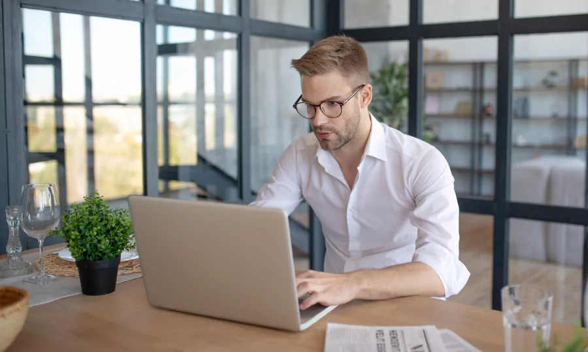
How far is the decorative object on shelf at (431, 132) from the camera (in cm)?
351.6
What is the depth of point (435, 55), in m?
3.418
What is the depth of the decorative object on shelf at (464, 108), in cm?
340.0
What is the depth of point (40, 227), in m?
1.780
